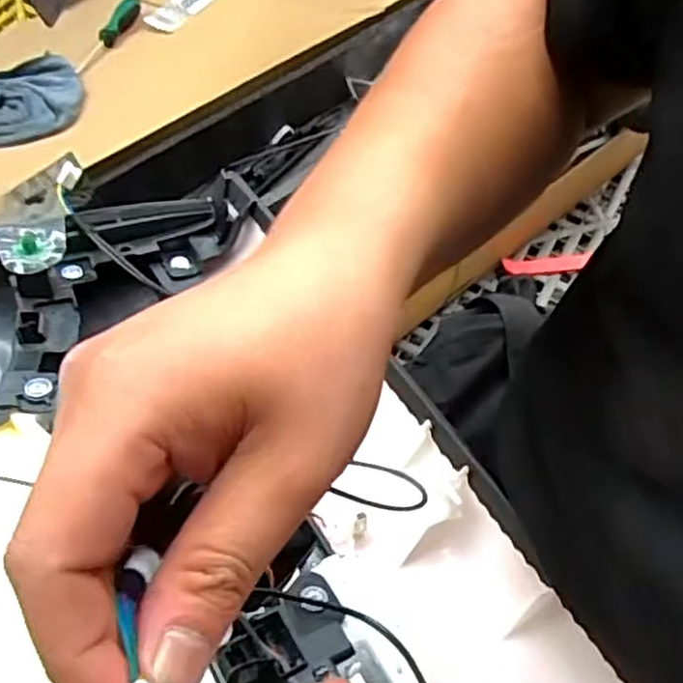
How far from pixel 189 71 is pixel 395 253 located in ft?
3.907

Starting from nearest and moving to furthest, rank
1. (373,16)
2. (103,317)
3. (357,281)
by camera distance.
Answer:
(357,281)
(103,317)
(373,16)

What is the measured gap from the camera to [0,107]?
1169 mm

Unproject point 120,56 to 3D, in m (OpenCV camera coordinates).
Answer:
(-0.385, -0.490, 1.301)

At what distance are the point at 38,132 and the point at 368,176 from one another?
42.00 inches

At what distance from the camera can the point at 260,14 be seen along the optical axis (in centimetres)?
131.3

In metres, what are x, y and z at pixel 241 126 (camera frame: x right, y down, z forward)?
(-0.147, -0.314, 1.092)

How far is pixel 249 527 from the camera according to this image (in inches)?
6.84

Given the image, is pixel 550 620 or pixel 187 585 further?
pixel 550 620

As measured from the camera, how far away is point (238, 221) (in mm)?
512

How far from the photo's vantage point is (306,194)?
24.8cm

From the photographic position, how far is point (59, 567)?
0.151 metres

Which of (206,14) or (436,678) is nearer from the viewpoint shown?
(436,678)

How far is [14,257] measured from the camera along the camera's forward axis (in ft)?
1.519

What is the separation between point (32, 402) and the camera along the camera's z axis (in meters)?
0.390

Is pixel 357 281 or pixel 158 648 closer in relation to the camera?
pixel 158 648

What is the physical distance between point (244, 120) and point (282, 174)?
0.304ft

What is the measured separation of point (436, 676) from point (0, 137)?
1.097 meters

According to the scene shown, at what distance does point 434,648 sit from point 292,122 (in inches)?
36.79

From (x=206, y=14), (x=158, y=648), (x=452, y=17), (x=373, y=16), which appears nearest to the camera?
(x=158, y=648)

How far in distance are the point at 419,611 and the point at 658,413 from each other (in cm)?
18.0

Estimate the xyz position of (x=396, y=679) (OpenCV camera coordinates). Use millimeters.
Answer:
(26, 161, 321)

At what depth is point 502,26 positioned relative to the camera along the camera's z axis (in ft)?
1.027
